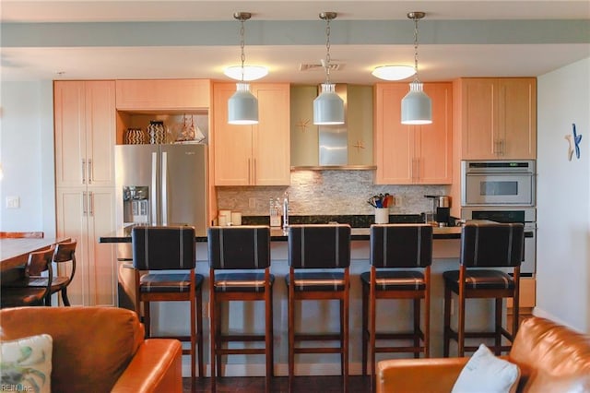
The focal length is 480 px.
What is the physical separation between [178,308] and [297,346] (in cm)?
85

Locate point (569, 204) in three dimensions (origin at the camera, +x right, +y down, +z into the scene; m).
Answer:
(2.41, 0.07, 4.23)

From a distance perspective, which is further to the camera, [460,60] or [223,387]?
[460,60]

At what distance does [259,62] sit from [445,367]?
2.86 meters

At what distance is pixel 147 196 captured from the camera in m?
4.62

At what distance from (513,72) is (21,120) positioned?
4776 mm

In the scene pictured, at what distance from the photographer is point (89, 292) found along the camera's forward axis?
186 inches

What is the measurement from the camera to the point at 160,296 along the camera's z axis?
9.43 feet

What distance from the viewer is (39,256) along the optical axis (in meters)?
3.09

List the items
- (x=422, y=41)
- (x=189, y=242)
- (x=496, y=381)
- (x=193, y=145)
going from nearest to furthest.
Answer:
(x=496, y=381)
(x=189, y=242)
(x=422, y=41)
(x=193, y=145)

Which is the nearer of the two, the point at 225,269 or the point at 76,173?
the point at 225,269

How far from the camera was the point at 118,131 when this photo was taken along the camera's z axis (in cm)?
477

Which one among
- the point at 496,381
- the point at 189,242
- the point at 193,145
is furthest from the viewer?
the point at 193,145

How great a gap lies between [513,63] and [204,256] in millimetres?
3030

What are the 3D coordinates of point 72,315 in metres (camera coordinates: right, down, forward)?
(-0.89, 0.48, 1.92)

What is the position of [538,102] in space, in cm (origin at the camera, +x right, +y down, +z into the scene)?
(239, -92, 473)

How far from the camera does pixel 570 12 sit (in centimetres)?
333

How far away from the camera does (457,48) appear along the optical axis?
359 centimetres

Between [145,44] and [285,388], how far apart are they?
257 centimetres

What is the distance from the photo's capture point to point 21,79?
467cm

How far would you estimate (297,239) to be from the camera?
9.20 ft

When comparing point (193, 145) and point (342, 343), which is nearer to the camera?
point (342, 343)

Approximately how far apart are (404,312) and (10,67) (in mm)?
3777
